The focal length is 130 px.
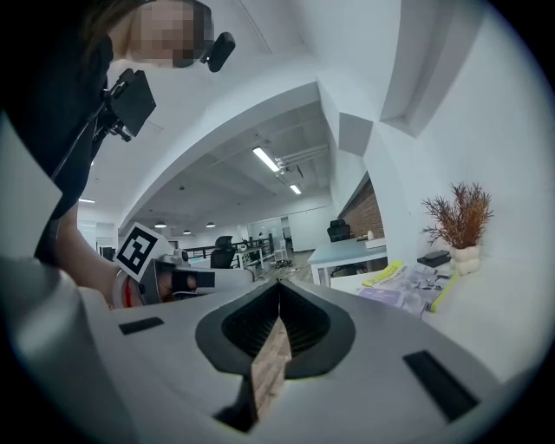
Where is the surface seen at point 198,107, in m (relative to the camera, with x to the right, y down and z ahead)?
(-1.205, -1.591, 1.391)

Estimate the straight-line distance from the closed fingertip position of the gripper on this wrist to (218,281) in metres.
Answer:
0.09

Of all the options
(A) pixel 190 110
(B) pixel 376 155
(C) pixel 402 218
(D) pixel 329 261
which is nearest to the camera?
(C) pixel 402 218

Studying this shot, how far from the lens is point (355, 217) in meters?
2.60

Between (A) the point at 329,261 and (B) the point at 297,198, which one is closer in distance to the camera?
(A) the point at 329,261

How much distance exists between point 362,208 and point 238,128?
215.1cm

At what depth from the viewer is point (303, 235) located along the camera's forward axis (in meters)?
4.73

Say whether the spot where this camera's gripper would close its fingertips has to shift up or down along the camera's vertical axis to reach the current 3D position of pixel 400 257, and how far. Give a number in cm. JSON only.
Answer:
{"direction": "down", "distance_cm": 18.8}

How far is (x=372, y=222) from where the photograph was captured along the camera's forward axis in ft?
5.37

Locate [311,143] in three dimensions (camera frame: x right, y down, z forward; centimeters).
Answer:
(80.2, -189.5, 312.2)

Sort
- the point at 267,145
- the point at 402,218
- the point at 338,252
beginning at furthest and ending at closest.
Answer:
the point at 267,145 → the point at 338,252 → the point at 402,218

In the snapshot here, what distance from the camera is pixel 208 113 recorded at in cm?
125.8

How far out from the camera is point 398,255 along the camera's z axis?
0.62 m

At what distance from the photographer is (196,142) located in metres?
1.27

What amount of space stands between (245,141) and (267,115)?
1.99 metres

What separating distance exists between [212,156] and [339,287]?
12.186 feet

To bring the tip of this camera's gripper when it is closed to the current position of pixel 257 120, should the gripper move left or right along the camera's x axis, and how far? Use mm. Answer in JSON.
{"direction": "left", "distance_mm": 226}

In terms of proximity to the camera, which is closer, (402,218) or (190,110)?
(402,218)

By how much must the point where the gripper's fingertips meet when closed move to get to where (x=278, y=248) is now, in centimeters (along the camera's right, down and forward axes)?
(-6.9, 111.7, 456.1)

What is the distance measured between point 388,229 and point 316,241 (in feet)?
13.12

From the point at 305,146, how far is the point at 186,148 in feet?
9.25

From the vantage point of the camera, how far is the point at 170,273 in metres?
0.12

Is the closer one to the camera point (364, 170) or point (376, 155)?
point (376, 155)

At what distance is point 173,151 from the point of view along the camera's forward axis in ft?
4.95

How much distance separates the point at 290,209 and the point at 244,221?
1.77 meters

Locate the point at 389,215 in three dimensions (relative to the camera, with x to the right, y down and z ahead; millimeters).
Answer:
(683, -4, 687)

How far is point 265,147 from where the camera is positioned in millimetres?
3032
